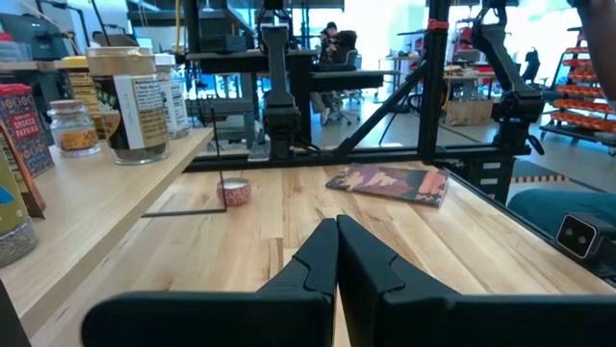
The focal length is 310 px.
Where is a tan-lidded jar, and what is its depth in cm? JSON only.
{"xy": [122, 66], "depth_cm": 31.1}
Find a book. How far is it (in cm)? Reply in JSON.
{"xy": [414, 186], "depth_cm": 64.7}
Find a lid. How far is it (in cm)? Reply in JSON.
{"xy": [71, 62], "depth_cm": 38.6}
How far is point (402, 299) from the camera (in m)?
0.054
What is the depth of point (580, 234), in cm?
37.3
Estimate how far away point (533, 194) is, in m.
0.756
